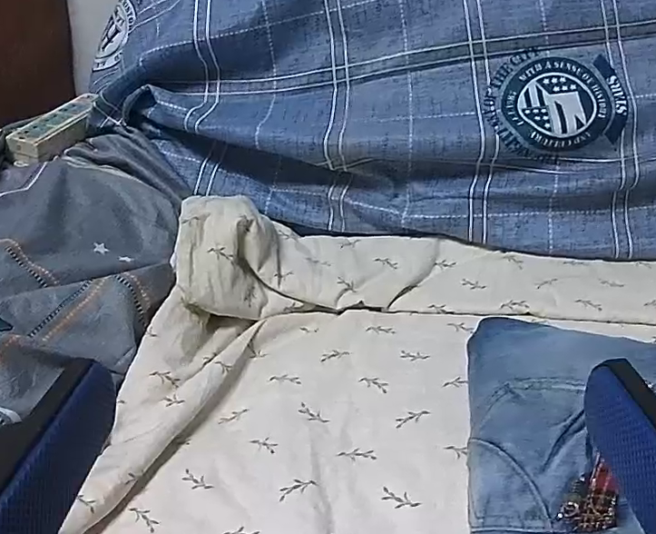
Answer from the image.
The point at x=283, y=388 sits 17.4 inches from the camera.
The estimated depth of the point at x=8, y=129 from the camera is 23.8 inches.
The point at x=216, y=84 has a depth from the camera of 24.9 inches.
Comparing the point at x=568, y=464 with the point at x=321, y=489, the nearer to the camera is the point at x=568, y=464.
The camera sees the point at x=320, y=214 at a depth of 24.1 inches.
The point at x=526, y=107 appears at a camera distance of 21.4 inches.
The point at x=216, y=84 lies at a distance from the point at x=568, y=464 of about 21.7 inches.
